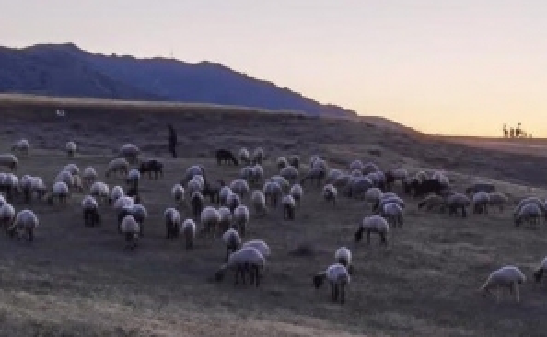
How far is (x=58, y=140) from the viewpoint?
73.9m

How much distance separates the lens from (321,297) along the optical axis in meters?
31.0

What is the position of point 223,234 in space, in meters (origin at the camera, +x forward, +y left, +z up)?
(37.64, 1.73, -2.31)

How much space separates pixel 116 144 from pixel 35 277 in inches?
1855

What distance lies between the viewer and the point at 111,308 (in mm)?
22442

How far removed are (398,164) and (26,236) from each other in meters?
35.6

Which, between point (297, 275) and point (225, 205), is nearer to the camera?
point (297, 275)

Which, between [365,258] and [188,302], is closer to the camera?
[188,302]

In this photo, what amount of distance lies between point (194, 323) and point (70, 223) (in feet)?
58.4

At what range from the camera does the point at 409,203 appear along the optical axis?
49.7m

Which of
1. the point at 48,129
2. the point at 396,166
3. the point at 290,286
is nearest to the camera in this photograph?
the point at 290,286

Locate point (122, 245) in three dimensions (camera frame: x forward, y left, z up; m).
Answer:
(35.68, 5.03, -2.57)

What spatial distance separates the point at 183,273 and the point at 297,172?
70.0 ft

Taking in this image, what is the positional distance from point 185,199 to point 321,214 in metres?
5.59

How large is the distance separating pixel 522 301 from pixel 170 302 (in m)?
11.7

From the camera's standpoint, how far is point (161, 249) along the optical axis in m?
35.7

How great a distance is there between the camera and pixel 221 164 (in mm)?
58054

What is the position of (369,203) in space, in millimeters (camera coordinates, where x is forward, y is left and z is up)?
(47168, -4095, -1527)

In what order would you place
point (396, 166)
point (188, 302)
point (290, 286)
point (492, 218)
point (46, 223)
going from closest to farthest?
point (188, 302) → point (290, 286) → point (46, 223) → point (492, 218) → point (396, 166)

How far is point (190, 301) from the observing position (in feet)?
90.3

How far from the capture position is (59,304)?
20835 mm

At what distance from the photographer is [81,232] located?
3729cm
